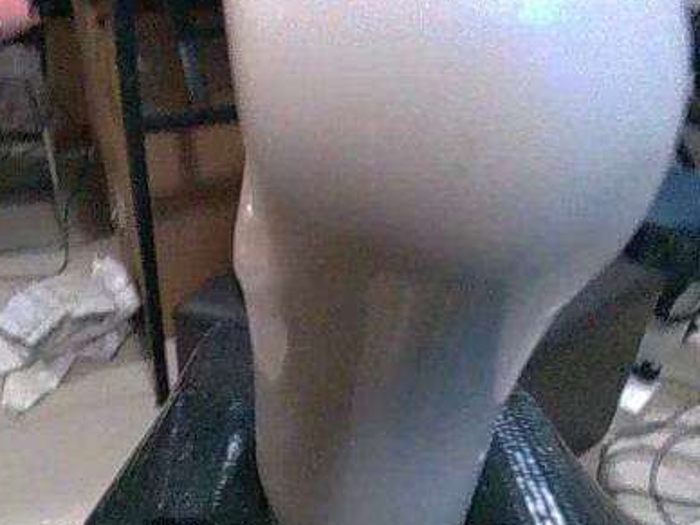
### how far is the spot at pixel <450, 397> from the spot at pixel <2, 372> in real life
123.8 cm

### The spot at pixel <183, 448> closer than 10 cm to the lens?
Yes

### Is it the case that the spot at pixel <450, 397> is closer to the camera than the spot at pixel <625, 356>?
Yes

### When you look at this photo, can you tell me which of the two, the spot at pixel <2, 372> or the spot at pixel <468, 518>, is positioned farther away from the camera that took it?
The spot at pixel <2, 372>

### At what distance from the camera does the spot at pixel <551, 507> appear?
6.1 cm

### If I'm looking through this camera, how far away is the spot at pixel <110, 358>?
120.6 cm

